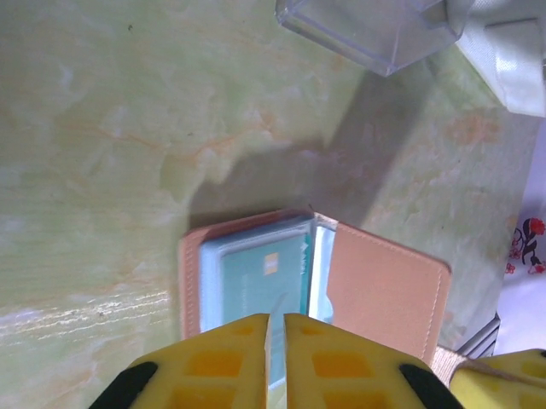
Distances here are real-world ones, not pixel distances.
Q: Measure how far pixel 269,31 and pixel 85,124 are from each other. No need to be exact.
A: 94 millimeters
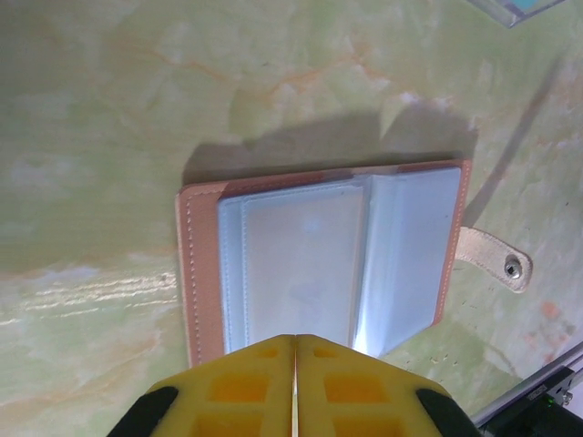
Q: Measure how far pixel 56,419 and pixel 168,95 are from each other. No need to be exact.
A: 111 millimeters
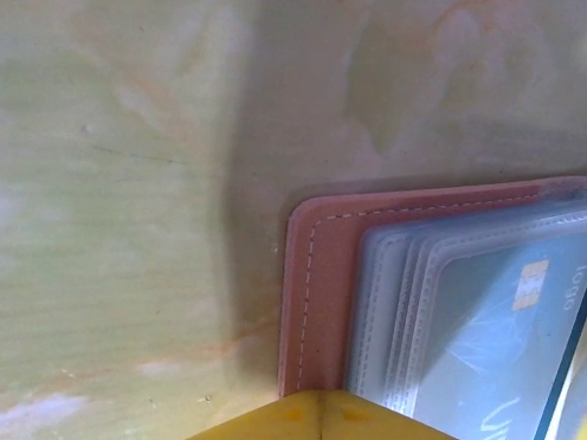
Q: Measure how far pixel 245,150 and pixel 201,426 are from each other. No need to be exact.
A: 52 millimeters
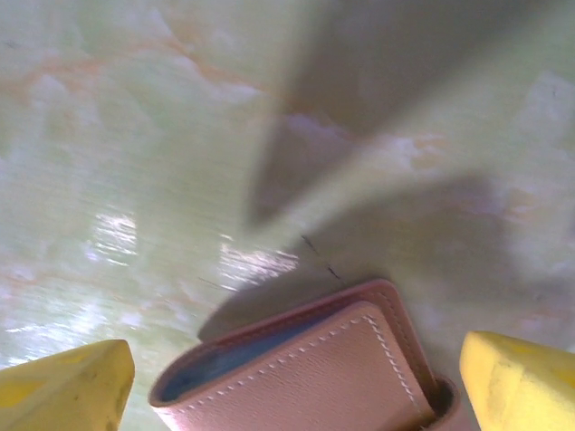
Q: Measure how far pixel 239,46 and pixel 133,323 are from each other. No need to be exact.
A: 89 millimeters
